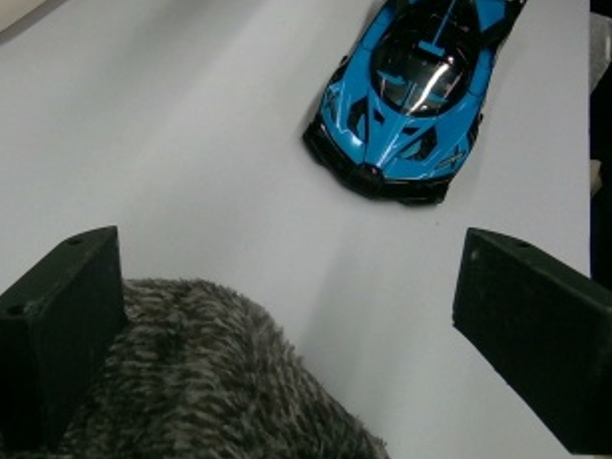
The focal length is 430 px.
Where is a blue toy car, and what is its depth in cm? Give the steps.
Position in the image: (389, 134)
Edges: (355, 48), (481, 108)
Size in the image = √((481 − 355)² + (108 − 48)²) = 140 px
Actual size ≈ 6.3 cm
Depth = focal length × actual size ÷ size in the image = 430 × 6.3 ÷ 140 = 19.4 cm
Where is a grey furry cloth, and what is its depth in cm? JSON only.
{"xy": [206, 394], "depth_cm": 9.1}
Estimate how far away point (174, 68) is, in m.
0.216
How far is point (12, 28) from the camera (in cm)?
21.8
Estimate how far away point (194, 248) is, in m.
0.168
